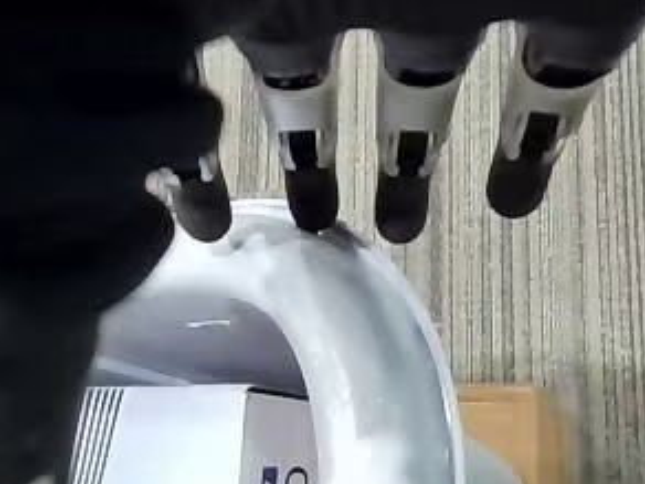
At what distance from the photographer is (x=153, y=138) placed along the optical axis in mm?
67

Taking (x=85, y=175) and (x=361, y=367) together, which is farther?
(x=361, y=367)

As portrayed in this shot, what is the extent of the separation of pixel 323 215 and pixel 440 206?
539 millimetres

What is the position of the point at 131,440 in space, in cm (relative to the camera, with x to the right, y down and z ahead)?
(-5.8, 6.1, 20.6)

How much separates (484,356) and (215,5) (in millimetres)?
599

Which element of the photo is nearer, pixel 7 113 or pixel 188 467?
pixel 7 113

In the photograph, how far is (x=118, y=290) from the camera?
0.070 metres

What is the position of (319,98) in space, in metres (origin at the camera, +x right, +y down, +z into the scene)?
(0.000, -0.026, 0.135)

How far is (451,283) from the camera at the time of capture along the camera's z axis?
659 mm

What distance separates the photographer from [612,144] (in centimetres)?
63.4

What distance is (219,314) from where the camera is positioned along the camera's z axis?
18.4 cm

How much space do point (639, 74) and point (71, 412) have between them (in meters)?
0.662

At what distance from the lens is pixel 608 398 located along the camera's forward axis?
22.91 inches

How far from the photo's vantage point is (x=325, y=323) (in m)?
0.148

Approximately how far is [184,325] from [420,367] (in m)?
0.079

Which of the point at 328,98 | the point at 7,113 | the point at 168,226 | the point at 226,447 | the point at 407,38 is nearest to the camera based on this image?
the point at 7,113

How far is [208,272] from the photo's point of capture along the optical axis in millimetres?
167

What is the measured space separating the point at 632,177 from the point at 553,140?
523 millimetres

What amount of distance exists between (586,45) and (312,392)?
8.2cm

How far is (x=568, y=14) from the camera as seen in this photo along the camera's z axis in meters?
0.100

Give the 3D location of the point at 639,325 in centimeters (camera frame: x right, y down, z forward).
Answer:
(26.7, 7.2, 58.9)

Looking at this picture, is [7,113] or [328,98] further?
[328,98]

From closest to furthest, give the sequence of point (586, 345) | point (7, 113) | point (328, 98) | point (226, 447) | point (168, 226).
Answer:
point (7, 113) < point (168, 226) < point (328, 98) < point (226, 447) < point (586, 345)
